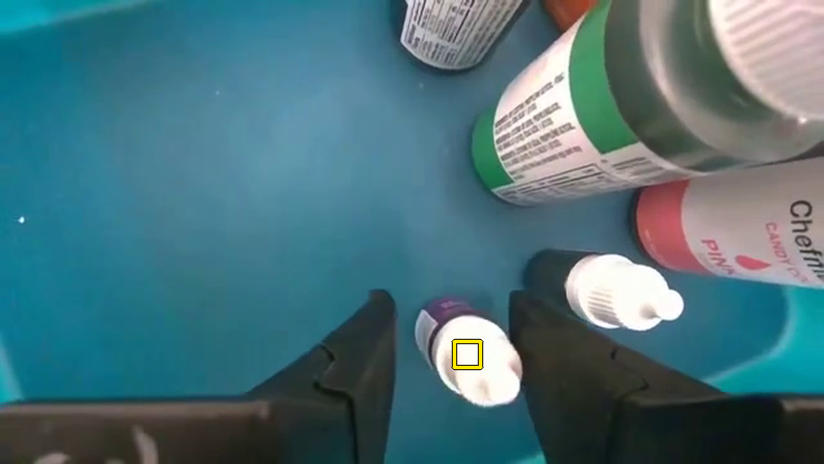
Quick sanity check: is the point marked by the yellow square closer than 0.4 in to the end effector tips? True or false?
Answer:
false
